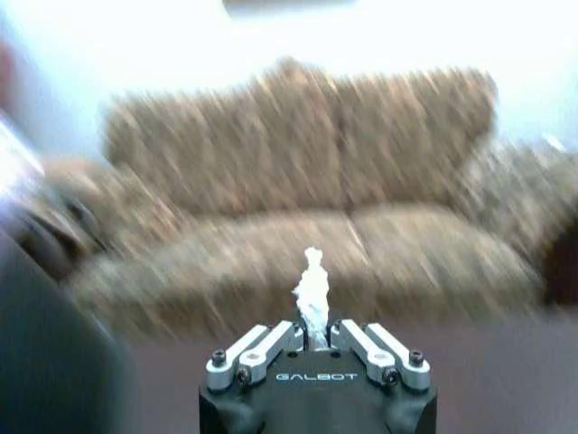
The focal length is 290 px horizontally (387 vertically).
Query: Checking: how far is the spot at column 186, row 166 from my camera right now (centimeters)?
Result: Its depth is about 129 centimetres.
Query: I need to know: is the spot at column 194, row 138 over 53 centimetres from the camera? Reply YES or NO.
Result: YES
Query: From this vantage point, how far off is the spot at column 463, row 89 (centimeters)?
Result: Roughly 123 centimetres.
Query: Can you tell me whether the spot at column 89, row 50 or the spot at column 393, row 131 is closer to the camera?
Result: The spot at column 393, row 131 is nearer.
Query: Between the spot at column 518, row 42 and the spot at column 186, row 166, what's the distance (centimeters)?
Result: The distance is about 177 centimetres.
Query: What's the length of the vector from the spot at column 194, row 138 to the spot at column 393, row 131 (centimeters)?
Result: That's roughly 86 centimetres.
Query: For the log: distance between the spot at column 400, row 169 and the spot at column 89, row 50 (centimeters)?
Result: Approximately 163 centimetres.
